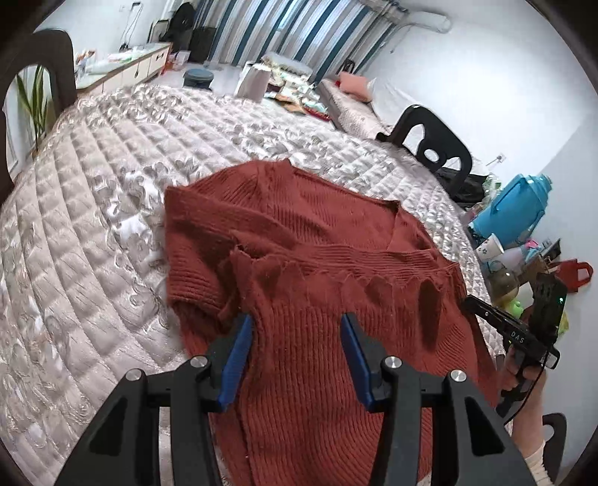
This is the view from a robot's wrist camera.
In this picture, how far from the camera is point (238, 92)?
98.7 cm
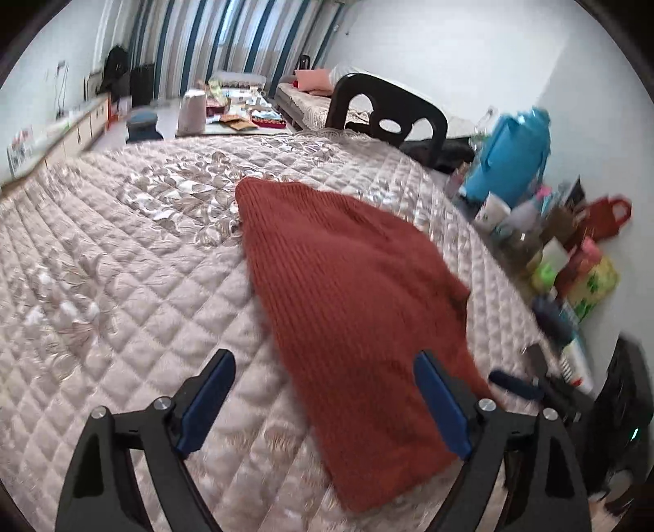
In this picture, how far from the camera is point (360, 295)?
16.6 cm
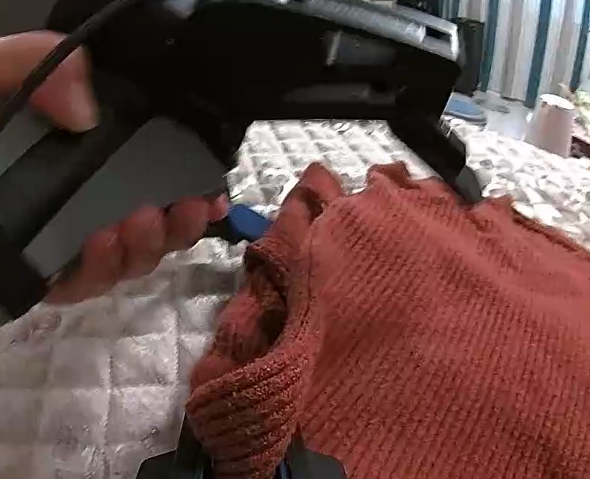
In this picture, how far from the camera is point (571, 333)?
18.6 cm
